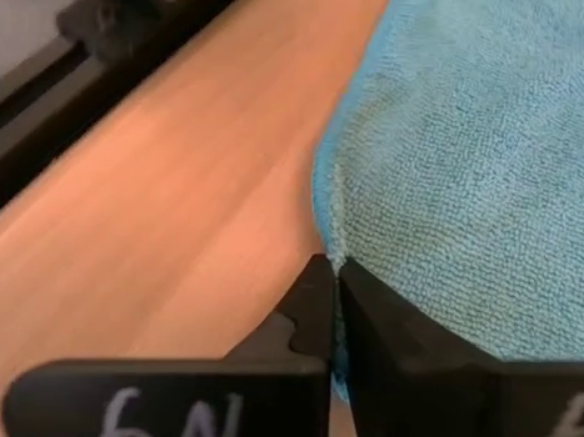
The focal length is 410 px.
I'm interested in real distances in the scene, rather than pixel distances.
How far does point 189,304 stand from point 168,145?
0.04 meters

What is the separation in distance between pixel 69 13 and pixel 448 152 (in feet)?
0.39

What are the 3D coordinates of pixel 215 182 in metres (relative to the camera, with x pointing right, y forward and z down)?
(-0.020, 0.106, -0.009)

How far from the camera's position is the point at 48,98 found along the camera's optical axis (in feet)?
0.35

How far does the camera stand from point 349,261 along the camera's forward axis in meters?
0.10

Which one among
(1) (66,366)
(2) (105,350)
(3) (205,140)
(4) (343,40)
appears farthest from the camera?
(4) (343,40)

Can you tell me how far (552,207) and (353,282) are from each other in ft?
0.26

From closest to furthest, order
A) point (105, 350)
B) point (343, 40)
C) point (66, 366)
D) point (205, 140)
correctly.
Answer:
1. point (66, 366)
2. point (105, 350)
3. point (205, 140)
4. point (343, 40)

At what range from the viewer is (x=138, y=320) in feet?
0.30

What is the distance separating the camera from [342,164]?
4.65 inches

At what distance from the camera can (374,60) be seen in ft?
0.43

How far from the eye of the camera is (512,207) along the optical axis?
0.12 m

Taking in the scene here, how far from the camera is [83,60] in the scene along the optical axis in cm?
11.1

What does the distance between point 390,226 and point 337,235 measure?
1.8cm

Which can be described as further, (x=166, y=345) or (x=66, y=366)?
(x=166, y=345)

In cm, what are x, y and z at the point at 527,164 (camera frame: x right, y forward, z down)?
(7.6, 13.0, -1.8)

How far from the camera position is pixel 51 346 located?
3.44 inches

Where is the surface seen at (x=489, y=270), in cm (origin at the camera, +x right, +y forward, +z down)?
(5.8, 11.7, 1.5)

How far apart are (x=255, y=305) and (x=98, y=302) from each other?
3.6 centimetres

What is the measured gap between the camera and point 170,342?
91mm

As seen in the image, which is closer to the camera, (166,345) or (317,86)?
(166,345)
